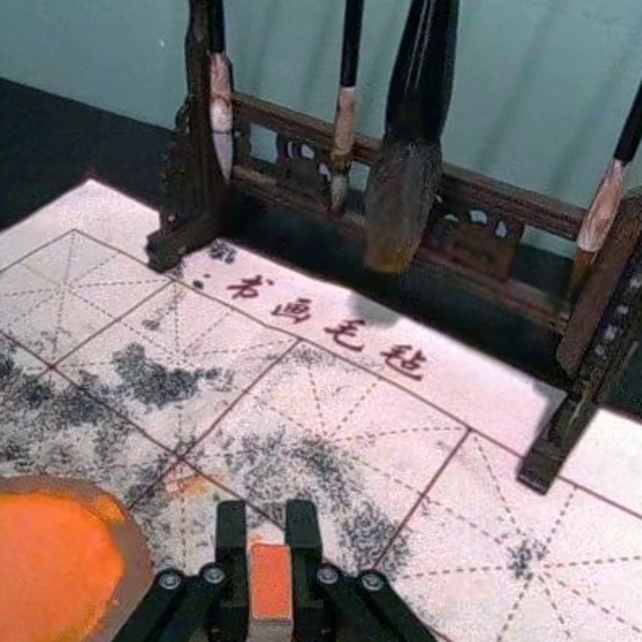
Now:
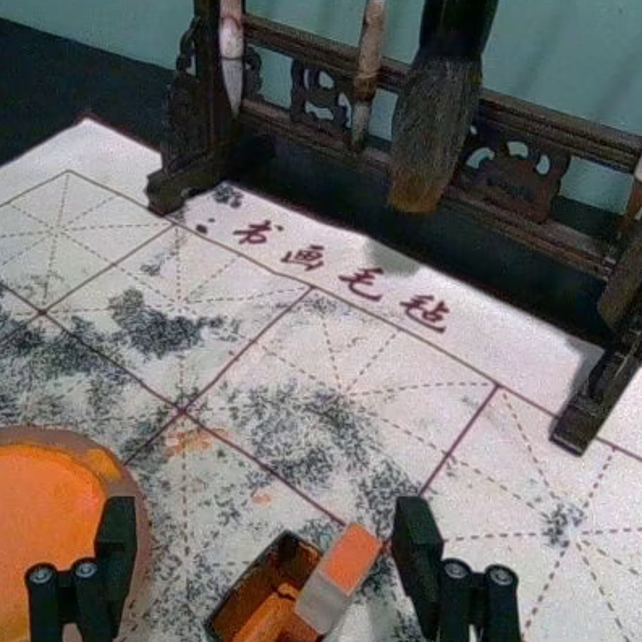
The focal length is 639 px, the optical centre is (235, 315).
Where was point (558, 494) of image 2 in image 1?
[524, 530]
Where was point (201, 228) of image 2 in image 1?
[197, 284]
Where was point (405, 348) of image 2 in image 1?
[384, 396]
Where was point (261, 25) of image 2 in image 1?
[247, 102]
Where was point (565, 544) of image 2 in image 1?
[528, 576]
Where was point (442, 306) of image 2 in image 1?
[419, 355]
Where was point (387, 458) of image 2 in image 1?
[367, 499]
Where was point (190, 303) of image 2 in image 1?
[187, 356]
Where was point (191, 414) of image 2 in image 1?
[189, 461]
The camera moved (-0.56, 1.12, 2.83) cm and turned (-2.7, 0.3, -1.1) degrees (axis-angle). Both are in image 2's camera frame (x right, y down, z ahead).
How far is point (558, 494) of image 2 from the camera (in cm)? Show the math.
Match in image 1: (524, 530)
Lens distortion: small
Corrected for the turn = (524, 530) rotated by (2.7, -0.3, 1.1) degrees = (512, 502)
Disparity in x = 512 - 558 = -46 px
Pixels from centre = 512 - 235 = 277 px
Depth = (focal length * move right - pixels from centre * move ahead) / disparity = (639 * (-0.56) - 277 * 2.83) / (-46) = (-357.84 - 783.91) / (-46) = -1141.75 / (-46) = 24.8 cm
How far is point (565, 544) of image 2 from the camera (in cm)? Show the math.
Match in image 1: (528, 576)
Lens distortion: small
Corrected for the turn = (528, 576) rotated by (2.7, -0.3, 1.1) degrees = (514, 546)
Disparity in x = 514 - 565 = -51 px
Pixels from centre = 514 - 235 = 279 px
Depth = (focal length * move right - pixels from centre * move ahead) / disparity = (639 * (-0.56) - 279 * 2.83) / (-51) = (-357.84 - 789.57) / (-51) = -1147.41 / (-51) = 22.5 cm
